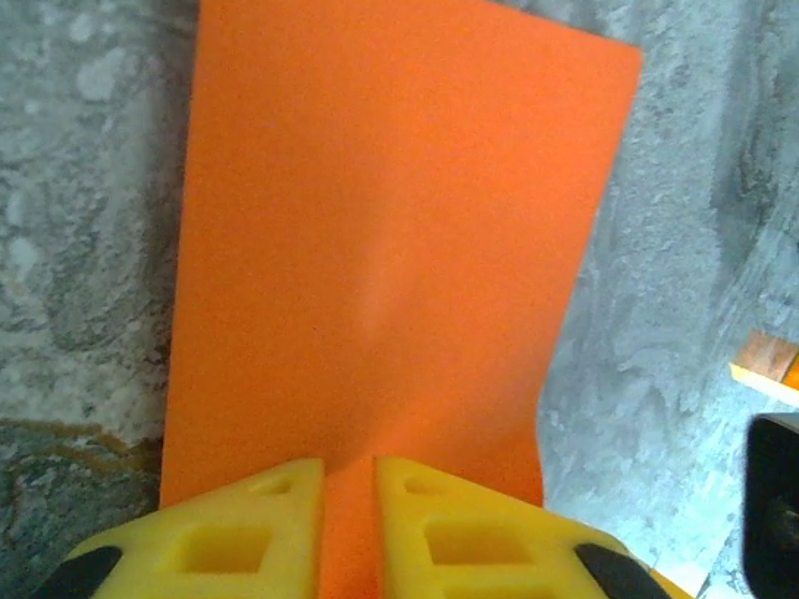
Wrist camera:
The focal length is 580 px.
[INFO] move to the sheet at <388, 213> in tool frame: 0.6 cm to the right / 4.4 cm up / 0.7 cm forward
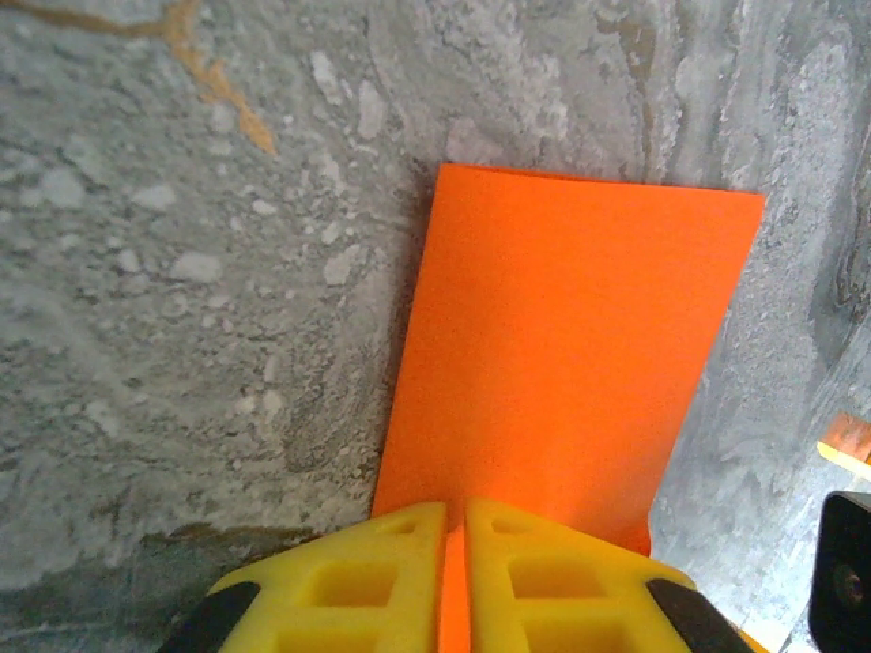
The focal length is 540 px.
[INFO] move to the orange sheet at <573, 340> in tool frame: 2.2 cm to the right / 2.8 cm up / 1.7 cm forward
